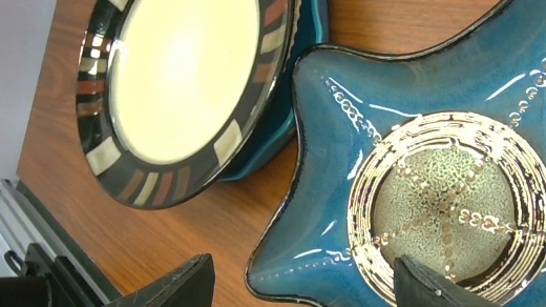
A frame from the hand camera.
Question for the scene: gripper goes 4 inches ahead in its facing direction — is the star-shaped plate at pixel (463,154) still beyond it?
A. No
B. Yes
A.
Given the gripper's current pointing direction, how far ahead of the fingertips is the black-striped plate at pixel (142,184)?
A. 3 inches
B. 5 inches
B.
Could you work out how far sideways the hand needs to shift to line up with the star-shaped plate at pixel (463,154)?
A. 3 inches right
B. 3 inches left
A.
